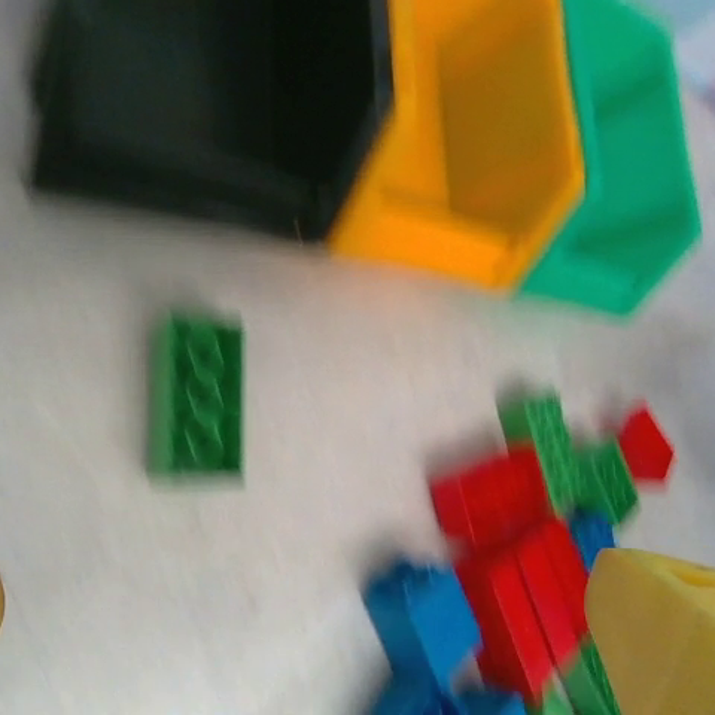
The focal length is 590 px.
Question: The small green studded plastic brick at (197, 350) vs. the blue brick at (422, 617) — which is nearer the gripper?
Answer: the small green studded plastic brick

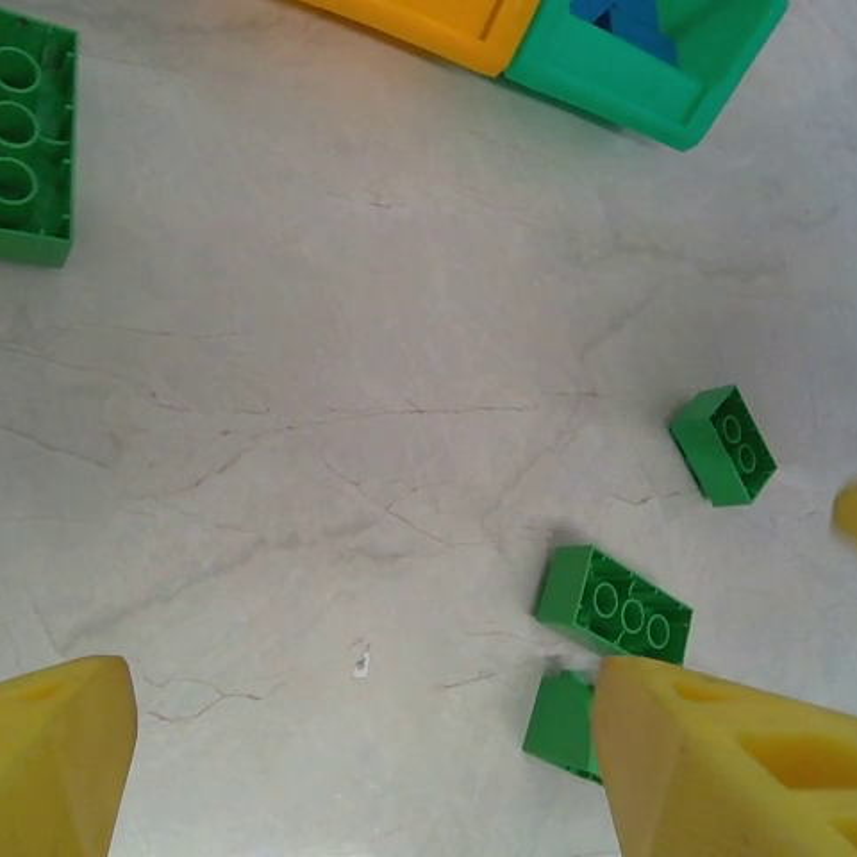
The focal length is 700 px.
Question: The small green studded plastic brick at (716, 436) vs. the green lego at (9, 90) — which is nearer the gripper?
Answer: the green lego

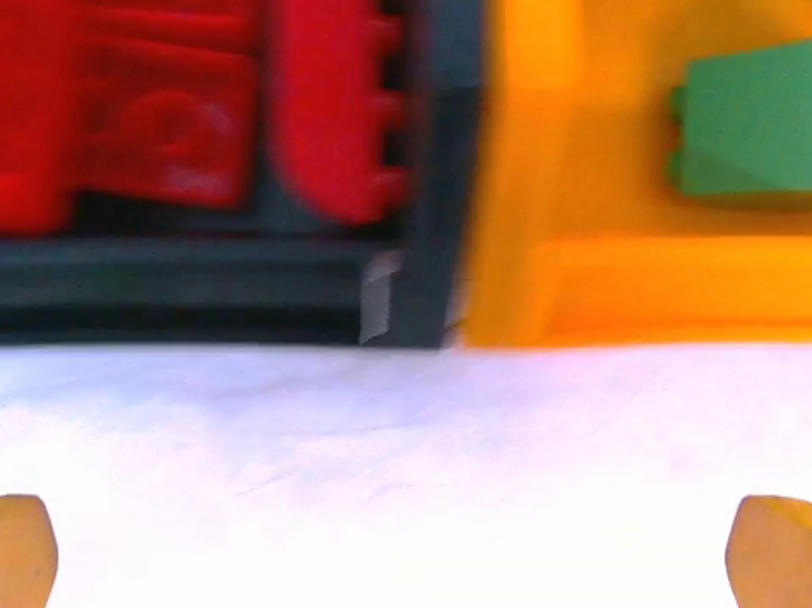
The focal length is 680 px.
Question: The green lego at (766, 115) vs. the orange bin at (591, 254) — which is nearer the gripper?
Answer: the orange bin

